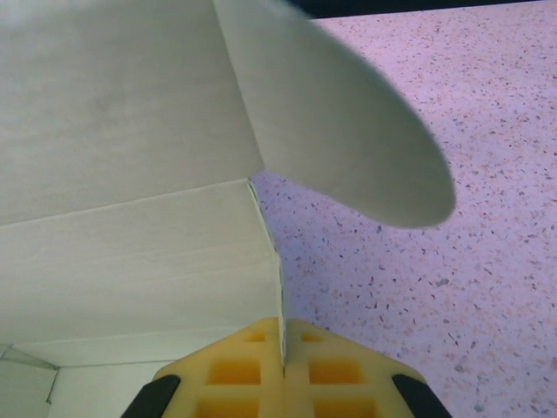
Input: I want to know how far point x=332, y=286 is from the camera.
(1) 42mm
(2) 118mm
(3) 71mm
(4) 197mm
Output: 4
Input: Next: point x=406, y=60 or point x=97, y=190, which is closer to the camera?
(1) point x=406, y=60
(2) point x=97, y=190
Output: 2
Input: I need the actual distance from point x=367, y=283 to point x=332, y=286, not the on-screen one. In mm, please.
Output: 20mm
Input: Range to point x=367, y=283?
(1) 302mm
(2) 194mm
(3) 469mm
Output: 2
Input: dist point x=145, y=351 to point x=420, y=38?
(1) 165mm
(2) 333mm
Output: 2
